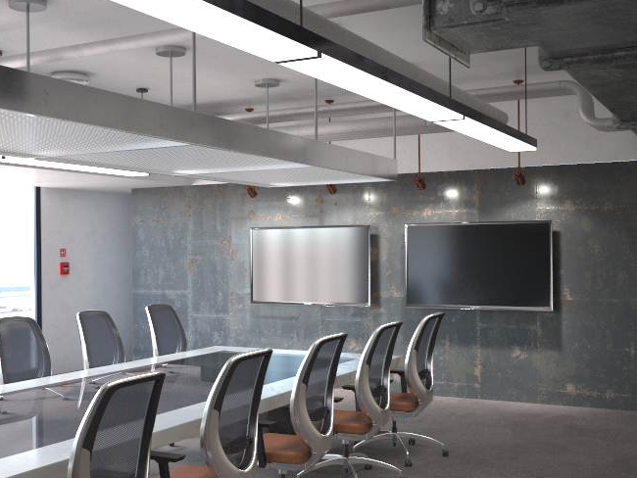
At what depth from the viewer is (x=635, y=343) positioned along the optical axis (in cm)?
901

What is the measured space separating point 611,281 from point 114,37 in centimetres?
555

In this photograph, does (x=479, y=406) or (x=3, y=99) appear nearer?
(x=3, y=99)

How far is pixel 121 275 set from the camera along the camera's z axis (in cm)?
1295

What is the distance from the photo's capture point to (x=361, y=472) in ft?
21.3

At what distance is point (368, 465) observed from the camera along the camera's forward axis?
6567 millimetres

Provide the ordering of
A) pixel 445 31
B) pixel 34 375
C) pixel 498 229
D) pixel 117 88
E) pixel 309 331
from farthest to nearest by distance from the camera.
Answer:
pixel 309 331
pixel 498 229
pixel 117 88
pixel 34 375
pixel 445 31

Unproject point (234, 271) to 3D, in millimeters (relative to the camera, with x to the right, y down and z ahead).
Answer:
(-1078, 422, 11112)

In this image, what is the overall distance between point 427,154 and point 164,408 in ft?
18.9

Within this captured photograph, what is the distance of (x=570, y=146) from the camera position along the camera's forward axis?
931 centimetres

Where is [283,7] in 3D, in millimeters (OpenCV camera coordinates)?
(-171, -1129, 4251)

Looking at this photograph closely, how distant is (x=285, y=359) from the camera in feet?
23.8

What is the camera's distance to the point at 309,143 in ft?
21.1

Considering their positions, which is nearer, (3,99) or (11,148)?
(3,99)

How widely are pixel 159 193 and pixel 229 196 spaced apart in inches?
44.4

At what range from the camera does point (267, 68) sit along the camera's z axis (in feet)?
26.4

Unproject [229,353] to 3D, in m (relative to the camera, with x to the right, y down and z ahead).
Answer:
(-0.80, 1.02, 7.74)

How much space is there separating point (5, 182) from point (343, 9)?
6584 mm

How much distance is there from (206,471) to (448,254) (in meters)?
5.57

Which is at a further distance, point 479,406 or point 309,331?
point 309,331

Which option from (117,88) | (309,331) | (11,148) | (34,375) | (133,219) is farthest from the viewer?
(133,219)

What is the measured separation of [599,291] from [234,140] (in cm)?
515

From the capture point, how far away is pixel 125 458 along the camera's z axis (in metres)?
3.71
